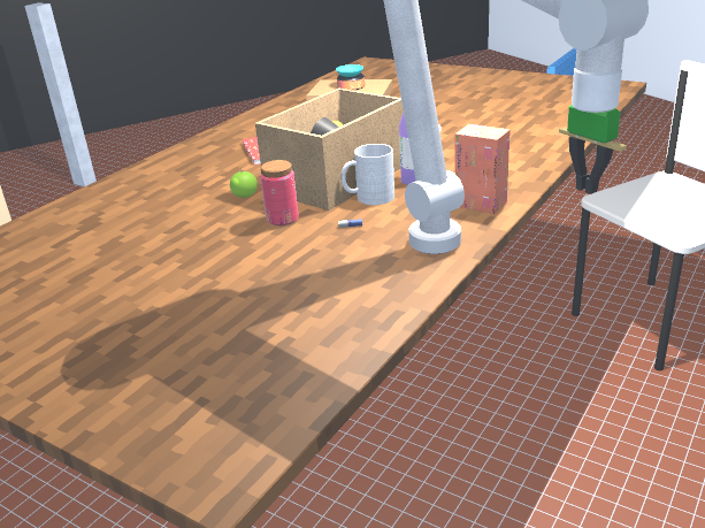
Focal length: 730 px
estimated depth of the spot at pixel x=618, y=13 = 0.93m
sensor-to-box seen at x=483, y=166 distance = 1.51m
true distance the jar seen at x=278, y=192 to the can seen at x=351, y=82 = 0.79m
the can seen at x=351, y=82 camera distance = 2.19m
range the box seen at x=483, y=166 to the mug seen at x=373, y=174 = 0.24m
